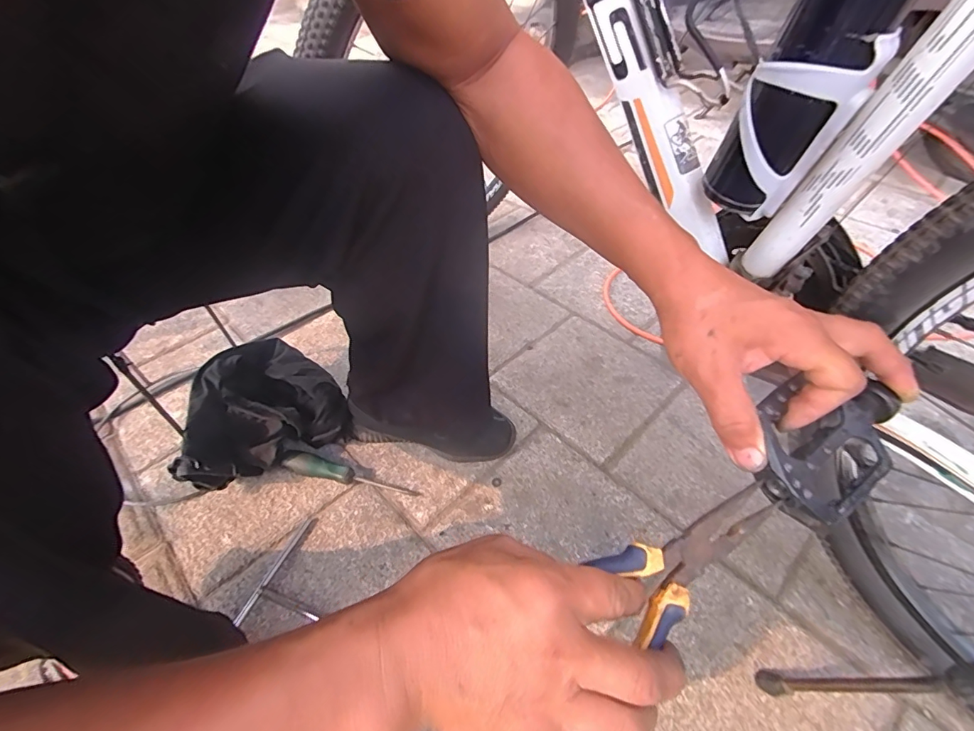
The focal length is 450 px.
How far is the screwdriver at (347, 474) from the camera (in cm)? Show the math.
Edges: (280, 465), (419, 492)
Real span parallel to the image plane: about 21.1 cm
Span in pixels = sqrt((419 - 280)^2 + (492 - 465)^2) = 142 px
Depth = focal length * real span / span in pixels = 450 * 21.1 / 142 = 66.9 cm
